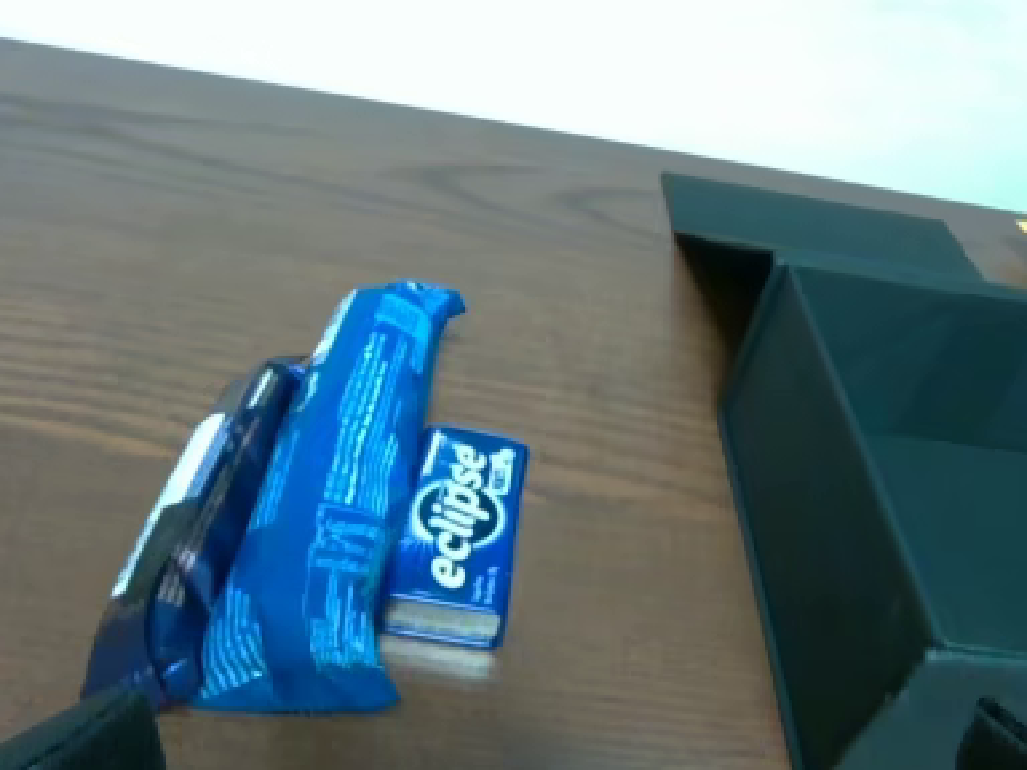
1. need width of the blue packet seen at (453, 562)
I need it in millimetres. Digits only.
35
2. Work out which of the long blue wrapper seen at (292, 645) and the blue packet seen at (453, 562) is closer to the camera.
long blue wrapper
